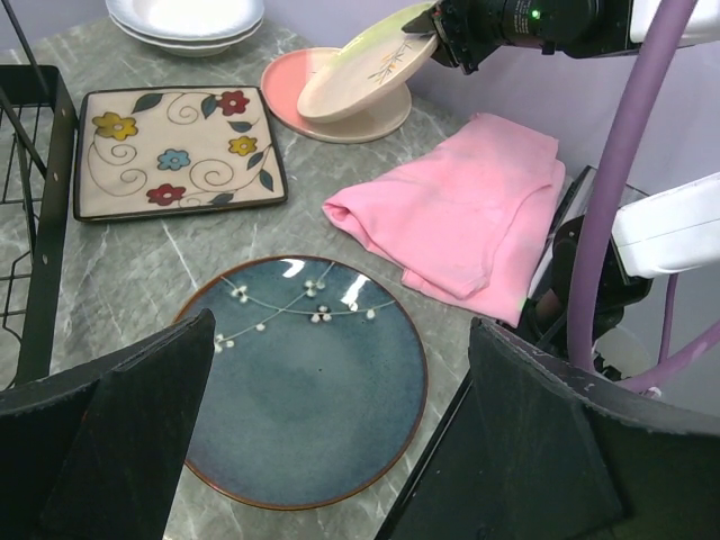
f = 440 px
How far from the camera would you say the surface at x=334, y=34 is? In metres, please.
Looks like 0.706 m.
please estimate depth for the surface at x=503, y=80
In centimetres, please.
It's about 60.6 cm away.
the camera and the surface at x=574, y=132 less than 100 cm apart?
Yes.
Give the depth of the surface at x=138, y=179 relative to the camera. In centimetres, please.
It's about 47.0 cm away.
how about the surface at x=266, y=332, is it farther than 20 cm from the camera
Yes.
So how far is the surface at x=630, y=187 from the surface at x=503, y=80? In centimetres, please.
It's about 22.9 cm.
